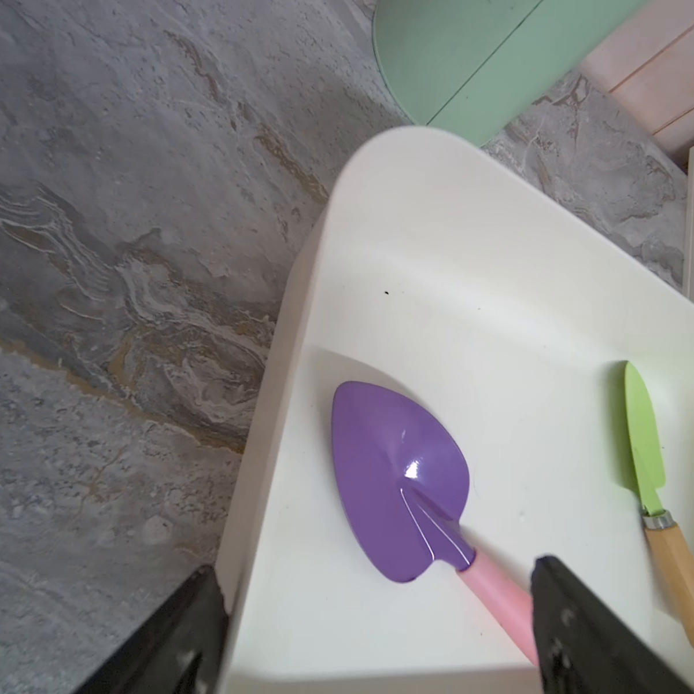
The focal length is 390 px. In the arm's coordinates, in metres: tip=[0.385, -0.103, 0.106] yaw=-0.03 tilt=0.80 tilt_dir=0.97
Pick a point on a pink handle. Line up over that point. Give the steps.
Pink handle: at (505, 598)
Spot straight below the gripper: (281, 510)
Error right in the image ≈ 0.105 m
Error up in the image ≈ -0.045 m
Image right, in the arm's axes = (cos(yaw), sin(yaw)) = (cos(-0.03), sin(-0.03)) = (1.000, -0.030)
Image up, in the arm's axes = (-sin(yaw), cos(yaw)) = (0.030, 1.000)
Move = error right * image right + error up * image up = 0.105 * (1.000, -0.030) + (-0.045) * (0.030, 1.000) = (0.104, -0.048) m
New position = tip + move = (0.385, -0.103) + (0.104, -0.048) = (0.489, -0.151) m
Length of the move = sqrt(0.104^2 + (-0.048)^2) = 0.115 m
Already lined up (within 0.02 m)? 0.115 >= 0.02, so no
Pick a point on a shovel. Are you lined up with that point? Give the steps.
Shovel: at (401, 471)
Spot straight below the gripper: (281, 510)
Error right in the image ≈ 0.052 m
Error up in the image ≈ 0.015 m
Image right, in the arm's axes = (cos(yaw), sin(yaw)) = (cos(-0.03), sin(-0.03)) = (1.000, -0.030)
Image up, in the arm's axes = (-sin(yaw), cos(yaw)) = (0.030, 1.000)
Move = error right * image right + error up * image up = 0.052 * (1.000, -0.030) + 0.015 * (0.030, 1.000) = (0.052, 0.013) m
New position = tip + move = (0.385, -0.103) + (0.052, 0.013) = (0.437, -0.090) m
Length of the move = sqrt(0.052^2 + 0.013^2) = 0.054 m
Lined up (within 0.02 m)? 0.054 >= 0.02, so no
